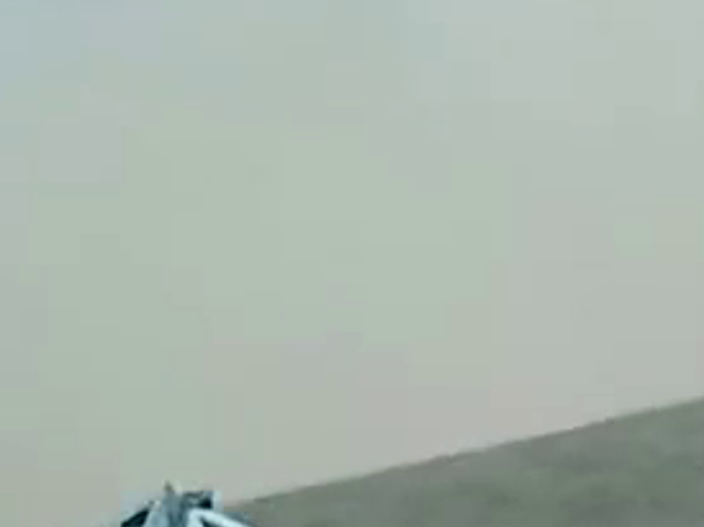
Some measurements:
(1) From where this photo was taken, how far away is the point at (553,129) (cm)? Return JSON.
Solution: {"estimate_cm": 44.8}
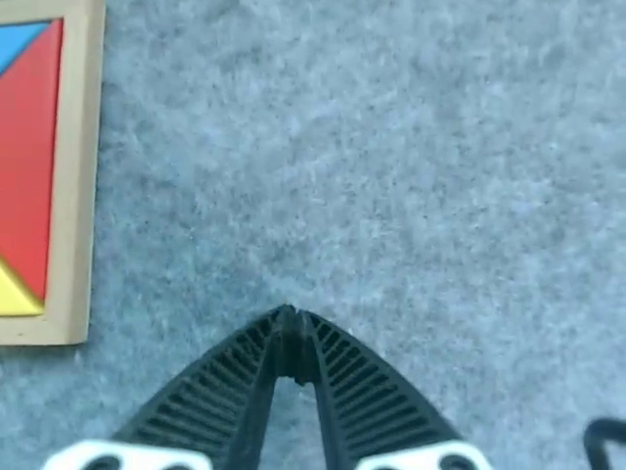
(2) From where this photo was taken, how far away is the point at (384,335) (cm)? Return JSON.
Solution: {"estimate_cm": 13.4}
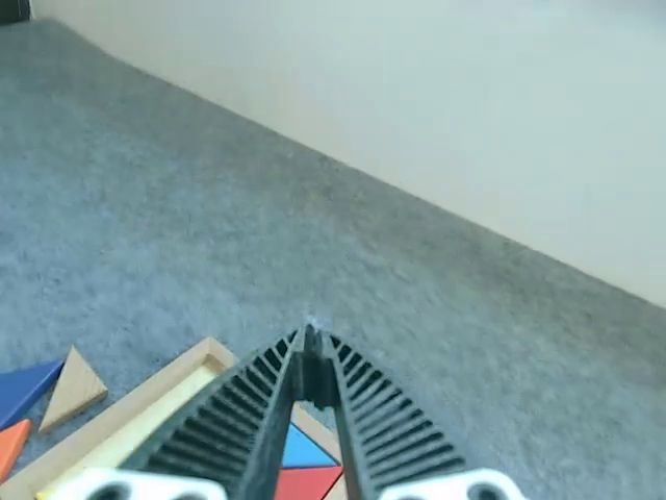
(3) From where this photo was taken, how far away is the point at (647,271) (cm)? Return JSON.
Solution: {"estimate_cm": 42.9}
